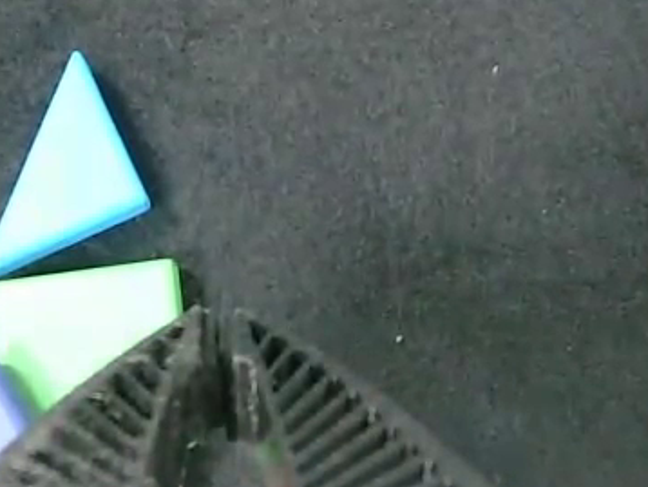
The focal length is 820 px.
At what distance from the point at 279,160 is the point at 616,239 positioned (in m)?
0.070

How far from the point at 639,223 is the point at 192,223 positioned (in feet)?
0.299

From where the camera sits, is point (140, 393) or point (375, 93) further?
point (375, 93)

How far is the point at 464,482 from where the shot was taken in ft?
0.308

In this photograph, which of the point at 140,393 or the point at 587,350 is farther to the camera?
the point at 587,350

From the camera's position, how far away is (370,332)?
0.166m

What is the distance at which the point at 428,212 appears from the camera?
170 millimetres

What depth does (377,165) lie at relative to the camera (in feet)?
0.561

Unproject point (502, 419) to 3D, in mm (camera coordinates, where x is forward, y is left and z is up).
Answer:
(164, -35, -34)

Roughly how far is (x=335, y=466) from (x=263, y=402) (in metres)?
0.018

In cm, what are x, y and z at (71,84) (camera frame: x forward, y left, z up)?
(16.2, 5.1, 3.2)

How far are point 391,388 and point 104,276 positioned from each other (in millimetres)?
61

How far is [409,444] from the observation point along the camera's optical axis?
100mm

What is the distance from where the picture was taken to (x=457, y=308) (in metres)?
0.167

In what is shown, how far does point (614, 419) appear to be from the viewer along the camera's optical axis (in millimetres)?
165

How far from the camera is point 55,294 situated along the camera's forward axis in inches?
6.16

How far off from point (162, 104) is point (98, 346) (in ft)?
0.172

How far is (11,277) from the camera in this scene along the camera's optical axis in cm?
16.4

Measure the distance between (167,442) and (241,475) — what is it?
0.061 m

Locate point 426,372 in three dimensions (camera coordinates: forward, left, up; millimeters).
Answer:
(165, -20, -26)

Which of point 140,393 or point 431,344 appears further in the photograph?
point 431,344
